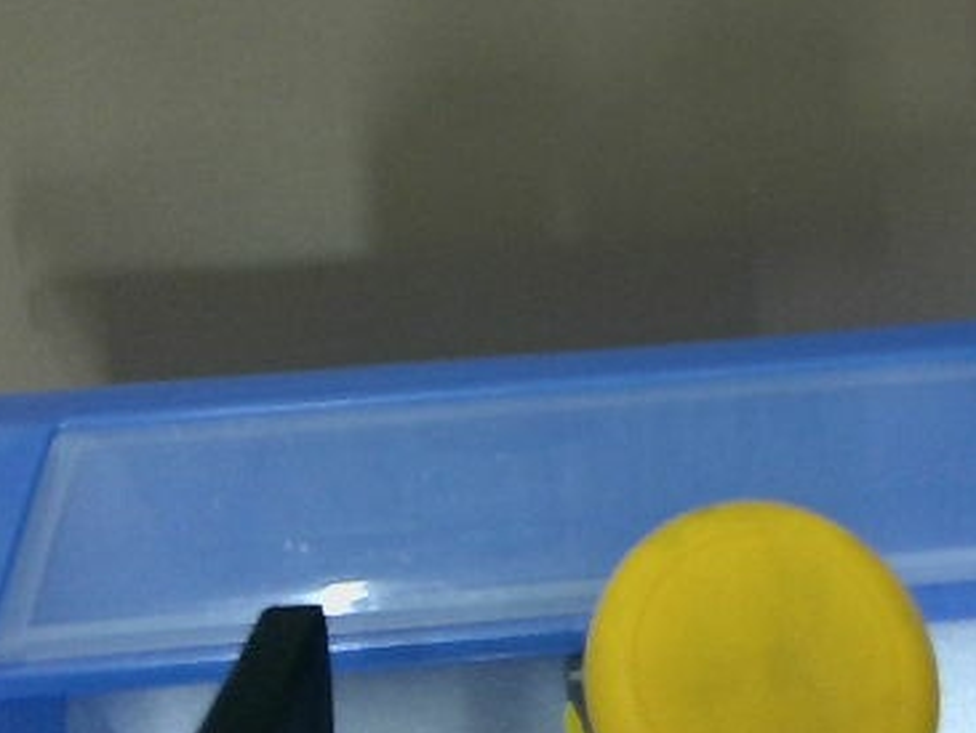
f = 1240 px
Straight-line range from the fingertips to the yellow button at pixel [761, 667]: 0.03 metres.
